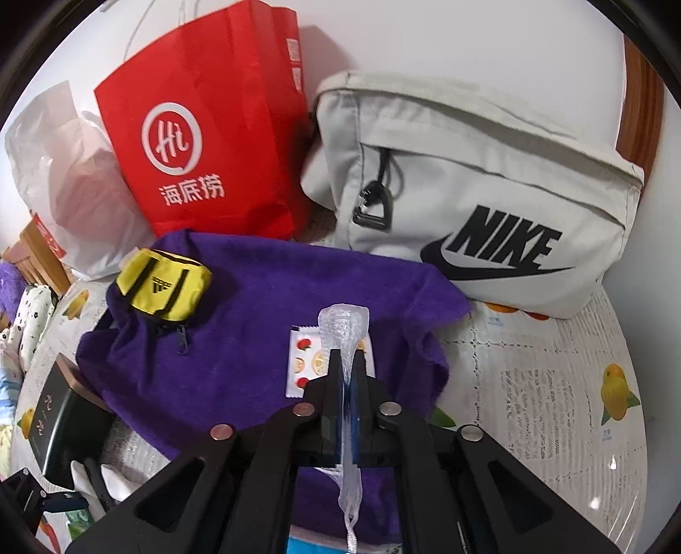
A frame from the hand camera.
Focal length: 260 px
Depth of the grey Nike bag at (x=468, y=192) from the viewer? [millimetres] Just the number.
161
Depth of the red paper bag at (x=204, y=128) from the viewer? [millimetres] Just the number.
183
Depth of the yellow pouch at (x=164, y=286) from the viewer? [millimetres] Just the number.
223
